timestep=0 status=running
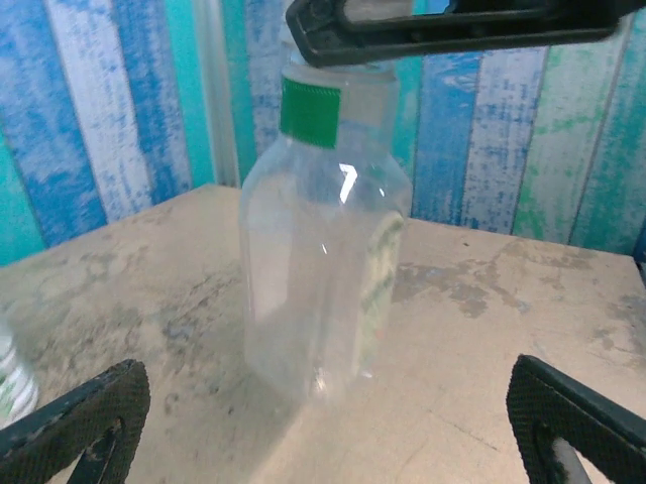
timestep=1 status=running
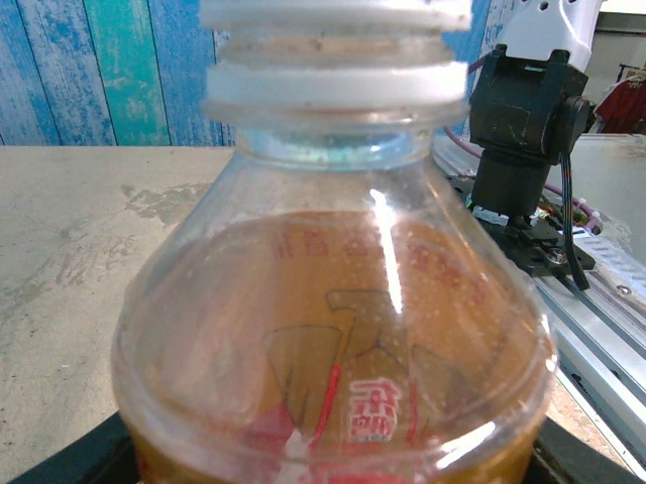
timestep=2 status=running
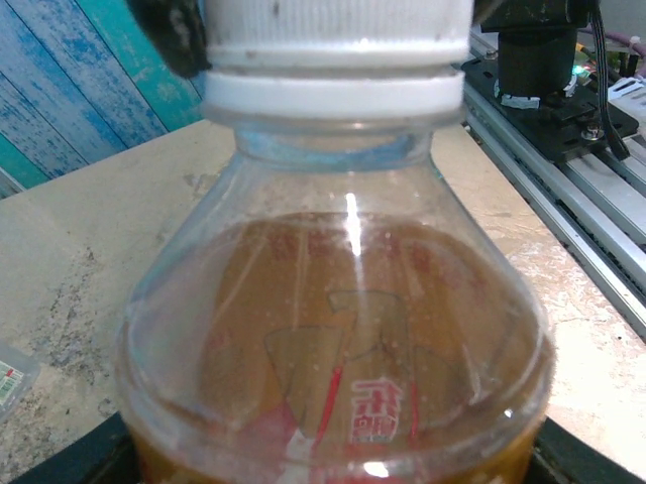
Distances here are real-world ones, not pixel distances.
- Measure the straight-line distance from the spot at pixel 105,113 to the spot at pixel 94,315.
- About 406 millimetres apart.
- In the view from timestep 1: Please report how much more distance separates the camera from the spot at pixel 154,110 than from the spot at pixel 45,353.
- Around 365 millimetres, I think.
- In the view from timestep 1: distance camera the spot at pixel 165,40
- Somewhere near 544 millimetres.
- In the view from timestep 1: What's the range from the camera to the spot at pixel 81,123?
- The spot at pixel 81,123 sits about 586 millimetres away.
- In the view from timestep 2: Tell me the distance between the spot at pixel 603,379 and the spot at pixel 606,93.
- Around 238 millimetres, point to point.
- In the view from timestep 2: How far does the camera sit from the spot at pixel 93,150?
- The depth is 677 millimetres.
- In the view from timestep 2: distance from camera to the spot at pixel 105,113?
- 635 millimetres, roughly.
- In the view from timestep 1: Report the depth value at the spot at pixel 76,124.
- I'd say 586 millimetres.
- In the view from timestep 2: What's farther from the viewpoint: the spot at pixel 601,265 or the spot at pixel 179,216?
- The more distant is the spot at pixel 179,216.
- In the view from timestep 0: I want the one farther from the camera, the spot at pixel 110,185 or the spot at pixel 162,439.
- The spot at pixel 110,185 is further.
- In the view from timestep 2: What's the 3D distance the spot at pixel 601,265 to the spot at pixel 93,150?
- About 739 millimetres apart.
